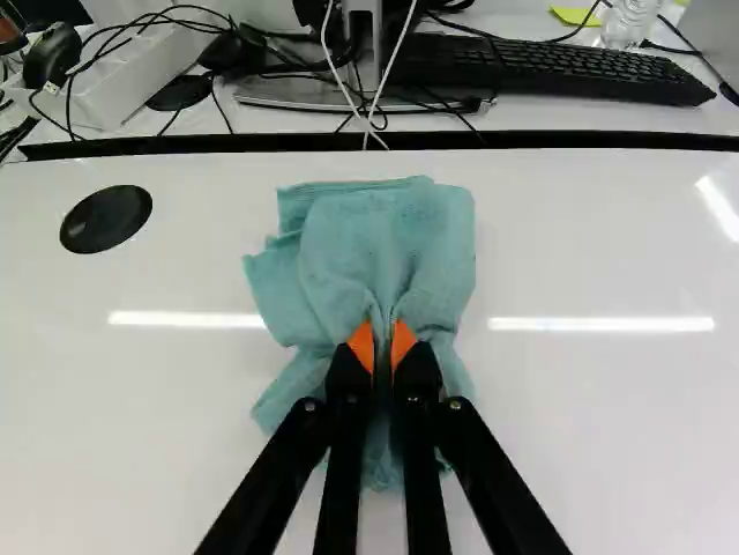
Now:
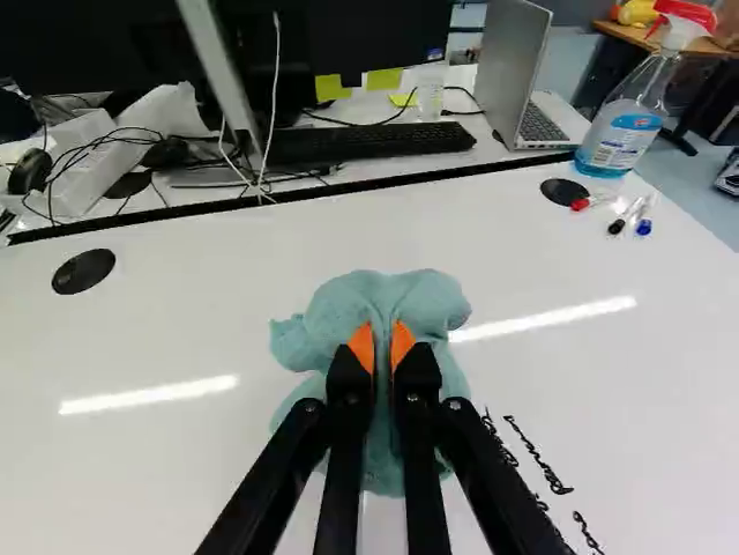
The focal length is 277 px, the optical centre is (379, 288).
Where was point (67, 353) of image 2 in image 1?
[64, 361]
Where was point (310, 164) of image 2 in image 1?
[447, 92]
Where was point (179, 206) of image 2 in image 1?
[248, 134]
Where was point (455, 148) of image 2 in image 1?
[678, 99]
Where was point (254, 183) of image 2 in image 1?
[362, 111]
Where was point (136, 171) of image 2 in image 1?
[193, 73]
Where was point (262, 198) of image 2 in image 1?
[370, 138]
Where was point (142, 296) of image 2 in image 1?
[185, 279]
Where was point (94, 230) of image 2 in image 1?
[126, 155]
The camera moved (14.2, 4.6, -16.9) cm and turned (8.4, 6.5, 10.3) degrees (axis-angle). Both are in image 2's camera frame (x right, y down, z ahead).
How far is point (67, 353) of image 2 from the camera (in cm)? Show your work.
Same point in image 1: (64, 361)
Lens distortion: too large to triangulate
Depth by eye: about 33.3 cm
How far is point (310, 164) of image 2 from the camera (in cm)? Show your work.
Same point in image 1: (447, 92)
Lens distortion: small
Corrected for the turn = (447, 92) rotated by (-8.4, -6.5, -10.3) degrees = (381, 144)
Parallax in x = 381 - 310 = 71 px
Pixels from centre = 381 - 379 = 2 px
Depth = (focal length * move right - pixels from centre * move ahead) / parallax = (277 * 14.2 - 2 * (-16.9)) / 71 = (3933.4 - (-33.8)) / 71 = 3967.2 / 71 = 55.9 cm
